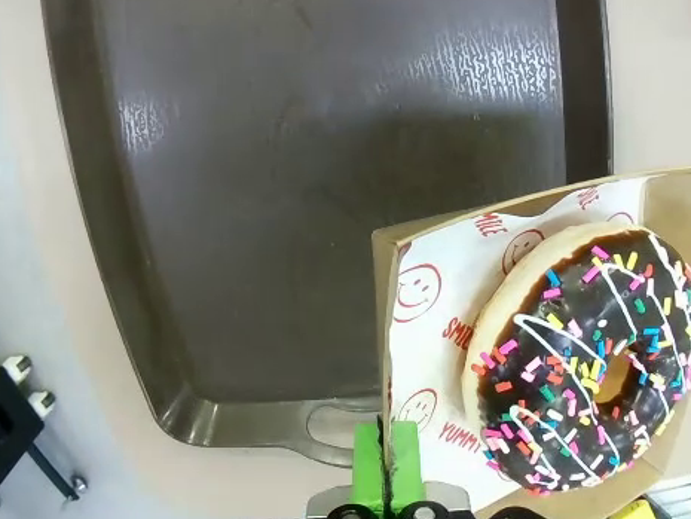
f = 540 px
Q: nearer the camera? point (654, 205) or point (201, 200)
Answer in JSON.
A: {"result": "point (654, 205)"}
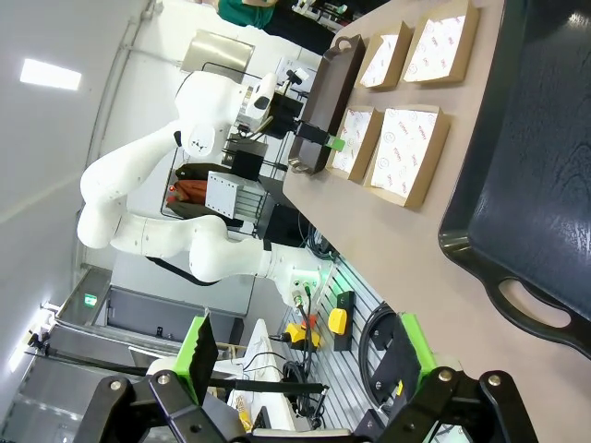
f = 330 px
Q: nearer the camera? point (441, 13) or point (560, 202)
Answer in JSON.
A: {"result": "point (560, 202)"}
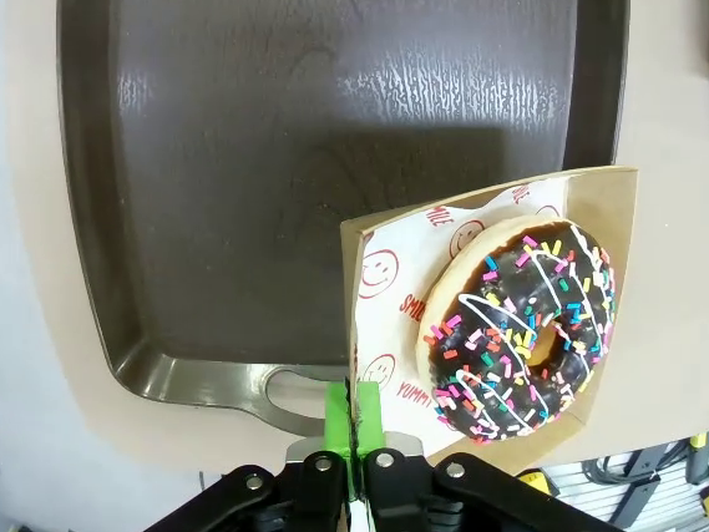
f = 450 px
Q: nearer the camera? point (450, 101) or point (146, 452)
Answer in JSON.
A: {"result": "point (450, 101)"}
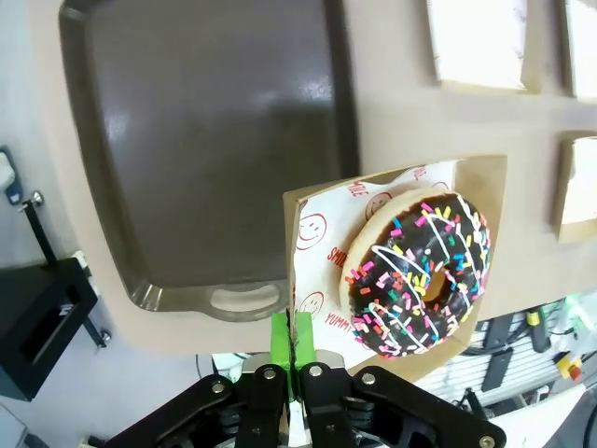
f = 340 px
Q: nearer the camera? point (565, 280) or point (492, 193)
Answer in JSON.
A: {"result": "point (492, 193)"}
